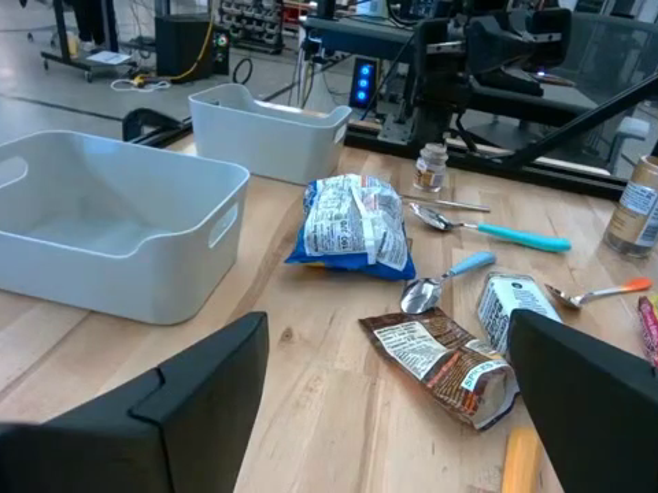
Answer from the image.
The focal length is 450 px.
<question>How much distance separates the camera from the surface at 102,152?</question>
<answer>Roughly 15.4 inches</answer>
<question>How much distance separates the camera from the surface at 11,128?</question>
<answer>Roughly 104.8 inches</answer>
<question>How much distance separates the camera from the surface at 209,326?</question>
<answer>Roughly 13.2 inches</answer>
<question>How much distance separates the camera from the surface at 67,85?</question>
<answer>Roughly 135.7 inches</answer>
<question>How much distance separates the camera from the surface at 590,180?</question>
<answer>Roughly 28.0 inches</answer>
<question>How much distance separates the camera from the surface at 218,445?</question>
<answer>Roughly 3.1 inches</answer>
